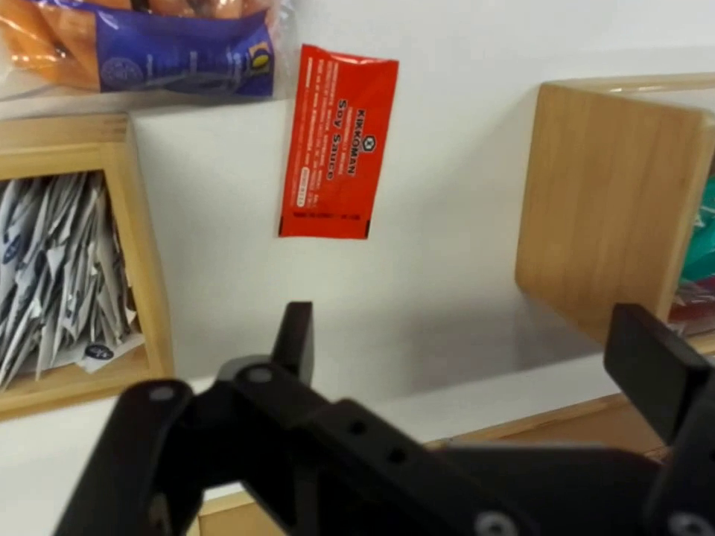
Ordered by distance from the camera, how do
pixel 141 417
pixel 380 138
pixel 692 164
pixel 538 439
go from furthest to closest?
pixel 538 439 → pixel 380 138 → pixel 692 164 → pixel 141 417

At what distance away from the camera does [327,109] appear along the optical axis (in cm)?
24.4

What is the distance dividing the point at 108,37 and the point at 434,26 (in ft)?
0.451

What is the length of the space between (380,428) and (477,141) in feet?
0.700

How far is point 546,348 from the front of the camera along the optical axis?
1.153 feet

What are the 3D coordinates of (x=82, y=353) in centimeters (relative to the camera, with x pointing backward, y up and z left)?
(-19.5, -3.1, 9.8)

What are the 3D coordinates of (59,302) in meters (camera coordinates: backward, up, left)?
(-0.182, -0.012, 0.100)

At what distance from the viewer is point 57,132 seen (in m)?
0.179

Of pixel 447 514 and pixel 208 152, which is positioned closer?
pixel 447 514

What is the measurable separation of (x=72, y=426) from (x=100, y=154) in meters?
0.153

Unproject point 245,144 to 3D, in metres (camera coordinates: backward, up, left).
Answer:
(-0.239, 0.054, 0.049)

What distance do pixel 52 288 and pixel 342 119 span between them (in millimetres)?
138

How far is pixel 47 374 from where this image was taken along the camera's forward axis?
189 mm

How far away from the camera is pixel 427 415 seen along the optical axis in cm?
34.0

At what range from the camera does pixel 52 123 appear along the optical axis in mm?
195

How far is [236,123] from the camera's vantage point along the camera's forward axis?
234 mm

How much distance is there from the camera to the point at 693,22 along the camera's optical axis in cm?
29.1

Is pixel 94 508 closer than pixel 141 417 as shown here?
Yes

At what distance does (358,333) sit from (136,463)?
0.696ft

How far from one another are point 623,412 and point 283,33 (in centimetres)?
33.2

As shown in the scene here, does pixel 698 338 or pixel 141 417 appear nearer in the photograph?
pixel 141 417

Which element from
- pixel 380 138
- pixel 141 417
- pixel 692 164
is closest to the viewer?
pixel 141 417

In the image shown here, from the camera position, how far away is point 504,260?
31.2 cm
